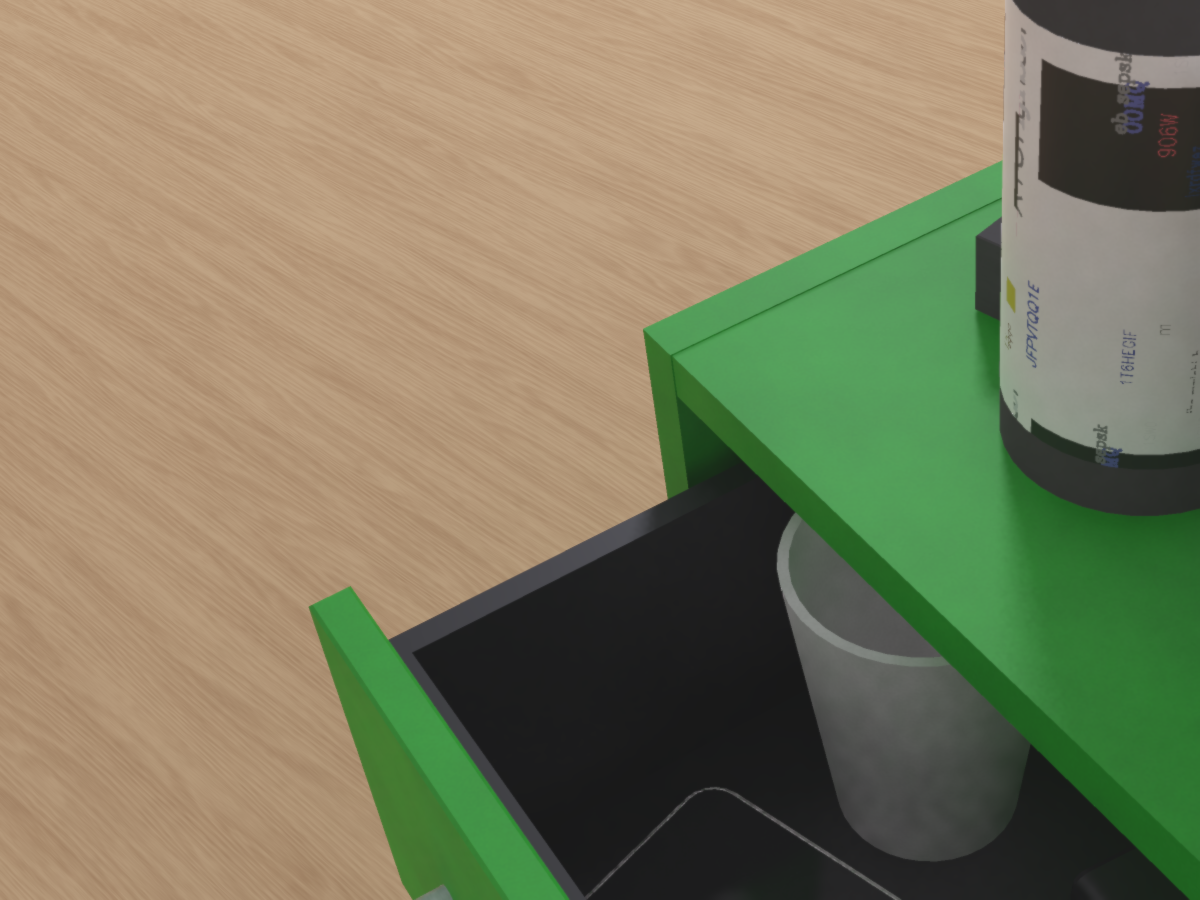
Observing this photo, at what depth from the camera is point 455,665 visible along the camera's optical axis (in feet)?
1.672

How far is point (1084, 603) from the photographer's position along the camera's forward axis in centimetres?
42.9

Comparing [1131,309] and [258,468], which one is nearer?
[1131,309]

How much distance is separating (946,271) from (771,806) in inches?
6.57

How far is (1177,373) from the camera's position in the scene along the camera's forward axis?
0.416m

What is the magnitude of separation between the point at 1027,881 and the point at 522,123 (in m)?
0.718

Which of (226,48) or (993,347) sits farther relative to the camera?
(226,48)

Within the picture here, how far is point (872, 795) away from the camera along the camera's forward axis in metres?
0.528

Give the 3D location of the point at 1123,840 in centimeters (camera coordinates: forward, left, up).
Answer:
(54.2, -14.9, -11.1)

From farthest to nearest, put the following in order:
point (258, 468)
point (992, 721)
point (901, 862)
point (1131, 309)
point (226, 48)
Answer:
point (226, 48) → point (258, 468) → point (901, 862) → point (992, 721) → point (1131, 309)

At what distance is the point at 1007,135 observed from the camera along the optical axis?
411 mm

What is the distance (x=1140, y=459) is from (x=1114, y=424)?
0.012 m

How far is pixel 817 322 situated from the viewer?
0.515 m

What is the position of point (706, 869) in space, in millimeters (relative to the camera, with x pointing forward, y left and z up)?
(543, -30, -120)

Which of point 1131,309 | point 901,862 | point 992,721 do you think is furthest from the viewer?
point 901,862

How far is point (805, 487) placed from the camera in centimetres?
47.0

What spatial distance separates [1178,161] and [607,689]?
23.9 centimetres

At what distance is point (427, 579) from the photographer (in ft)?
2.883

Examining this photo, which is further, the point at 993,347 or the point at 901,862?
the point at 901,862

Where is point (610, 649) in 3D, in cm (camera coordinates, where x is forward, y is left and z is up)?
(53.9, -0.3, -5.6)

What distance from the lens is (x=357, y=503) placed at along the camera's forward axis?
36.35 inches

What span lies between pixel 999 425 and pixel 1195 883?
134mm

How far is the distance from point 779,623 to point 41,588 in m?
0.464
